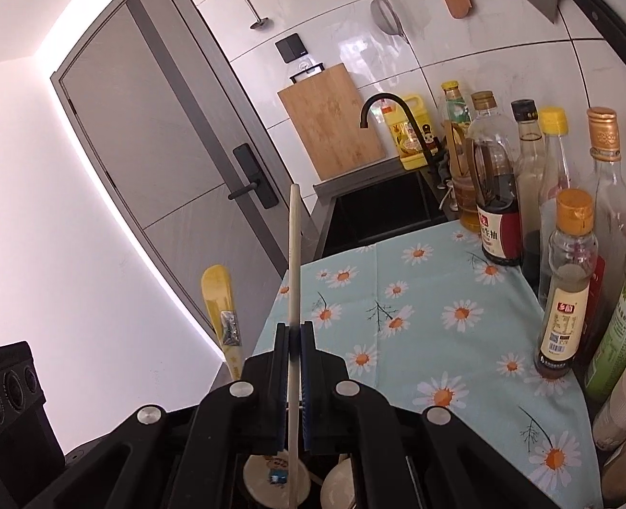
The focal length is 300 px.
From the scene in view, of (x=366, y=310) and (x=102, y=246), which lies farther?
(x=102, y=246)

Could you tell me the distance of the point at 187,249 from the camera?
4.565 ft

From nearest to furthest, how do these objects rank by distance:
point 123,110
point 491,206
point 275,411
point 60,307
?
1. point 275,411
2. point 491,206
3. point 60,307
4. point 123,110

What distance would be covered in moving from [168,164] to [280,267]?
2.309ft

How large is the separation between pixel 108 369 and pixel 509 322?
1519 millimetres

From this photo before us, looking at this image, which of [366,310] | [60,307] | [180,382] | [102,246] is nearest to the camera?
[366,310]

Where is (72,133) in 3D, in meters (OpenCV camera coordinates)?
(-1.266, -0.660, 1.077)

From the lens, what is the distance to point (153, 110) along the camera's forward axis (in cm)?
102.2

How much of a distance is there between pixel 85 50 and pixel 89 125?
0.418 metres

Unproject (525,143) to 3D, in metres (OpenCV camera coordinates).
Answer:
(0.250, -0.129, 0.259)

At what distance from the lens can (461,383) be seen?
284 mm

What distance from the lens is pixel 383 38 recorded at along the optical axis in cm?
76.4

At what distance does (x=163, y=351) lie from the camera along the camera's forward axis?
1424 millimetres

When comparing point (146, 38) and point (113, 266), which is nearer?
point (146, 38)

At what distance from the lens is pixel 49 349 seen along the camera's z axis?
831mm

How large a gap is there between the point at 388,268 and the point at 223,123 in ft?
2.859

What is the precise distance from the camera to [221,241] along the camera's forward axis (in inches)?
52.69

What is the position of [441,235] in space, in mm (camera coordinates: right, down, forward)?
(256, -39, 549)

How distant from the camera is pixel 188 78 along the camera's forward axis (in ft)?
3.066

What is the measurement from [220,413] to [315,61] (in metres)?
1.043

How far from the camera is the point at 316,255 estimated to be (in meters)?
0.712

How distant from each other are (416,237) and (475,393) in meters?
0.370
